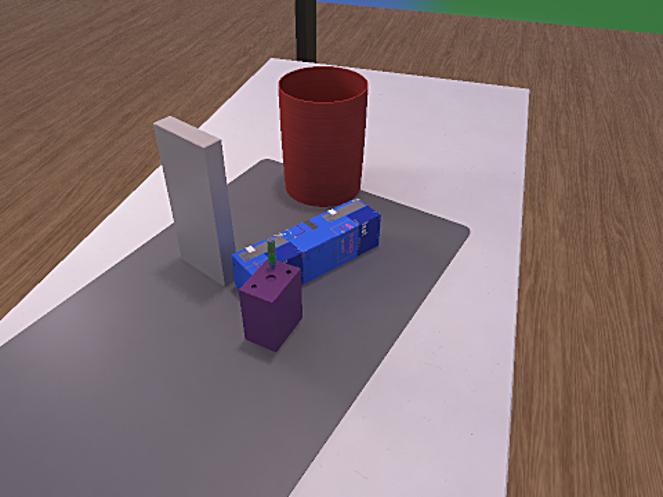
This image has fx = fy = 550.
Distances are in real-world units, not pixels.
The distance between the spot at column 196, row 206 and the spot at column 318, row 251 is 15.9 centimeters.
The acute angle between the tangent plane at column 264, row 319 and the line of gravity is 0 deg.
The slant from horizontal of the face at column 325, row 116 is 90 deg.
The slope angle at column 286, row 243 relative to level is 0 deg.
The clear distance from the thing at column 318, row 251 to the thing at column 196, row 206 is 0.9 centimeters.
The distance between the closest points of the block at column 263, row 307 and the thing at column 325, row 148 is 21.5 centimeters.
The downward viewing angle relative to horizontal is 40 deg.
